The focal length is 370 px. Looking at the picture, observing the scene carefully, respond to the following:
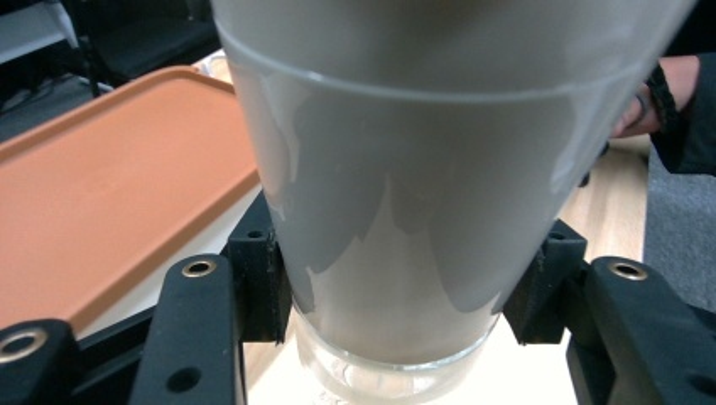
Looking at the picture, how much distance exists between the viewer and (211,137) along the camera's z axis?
0.265 m

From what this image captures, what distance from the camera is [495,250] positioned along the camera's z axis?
63 mm

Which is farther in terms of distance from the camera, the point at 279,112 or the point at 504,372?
the point at 504,372

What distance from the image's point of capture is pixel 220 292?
0.217 ft

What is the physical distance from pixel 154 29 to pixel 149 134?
115.2cm

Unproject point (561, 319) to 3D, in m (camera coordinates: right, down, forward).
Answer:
(0.047, 0.027, 0.084)

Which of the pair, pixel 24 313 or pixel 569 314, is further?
pixel 24 313

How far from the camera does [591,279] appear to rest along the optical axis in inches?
2.90

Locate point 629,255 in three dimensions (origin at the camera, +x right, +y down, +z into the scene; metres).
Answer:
(0.210, 0.041, 0.282)

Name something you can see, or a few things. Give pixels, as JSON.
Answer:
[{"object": "clear glass", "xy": [397, 194]}]

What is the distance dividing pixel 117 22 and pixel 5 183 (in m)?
1.128

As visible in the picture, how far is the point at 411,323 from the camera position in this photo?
7.4cm

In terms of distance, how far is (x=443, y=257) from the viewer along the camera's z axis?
6.1 cm

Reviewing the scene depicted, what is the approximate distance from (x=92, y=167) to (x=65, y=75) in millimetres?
2229

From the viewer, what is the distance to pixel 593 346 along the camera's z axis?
7.3 centimetres

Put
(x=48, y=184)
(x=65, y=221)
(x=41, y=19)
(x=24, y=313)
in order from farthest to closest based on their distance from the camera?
(x=41, y=19)
(x=48, y=184)
(x=65, y=221)
(x=24, y=313)

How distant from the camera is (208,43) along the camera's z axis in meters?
1.174

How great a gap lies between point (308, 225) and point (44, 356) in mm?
44
